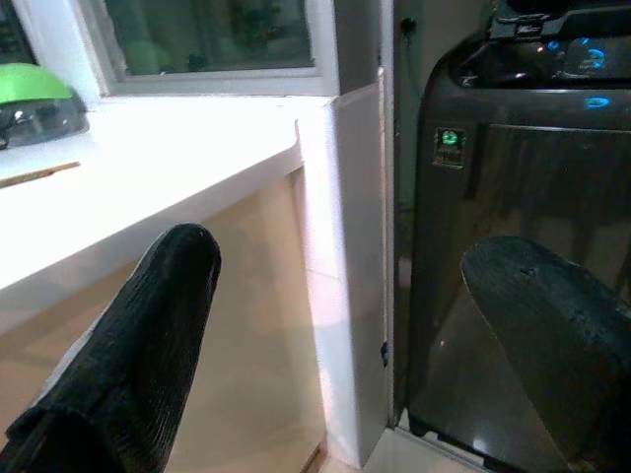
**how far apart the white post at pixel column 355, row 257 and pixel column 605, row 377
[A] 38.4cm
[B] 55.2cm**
B

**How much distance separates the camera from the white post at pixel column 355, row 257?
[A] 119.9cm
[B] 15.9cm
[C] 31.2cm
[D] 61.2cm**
D

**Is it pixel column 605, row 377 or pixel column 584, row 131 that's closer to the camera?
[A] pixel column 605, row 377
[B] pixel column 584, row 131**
A

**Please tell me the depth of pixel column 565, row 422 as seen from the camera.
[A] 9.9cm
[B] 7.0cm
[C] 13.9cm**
B

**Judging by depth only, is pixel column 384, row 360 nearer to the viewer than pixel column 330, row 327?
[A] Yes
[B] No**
B

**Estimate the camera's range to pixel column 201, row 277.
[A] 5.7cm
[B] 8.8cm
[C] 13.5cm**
B

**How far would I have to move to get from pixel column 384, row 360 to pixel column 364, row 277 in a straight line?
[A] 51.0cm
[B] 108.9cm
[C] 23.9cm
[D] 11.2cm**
C

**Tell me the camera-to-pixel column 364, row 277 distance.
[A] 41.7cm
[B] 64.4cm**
B

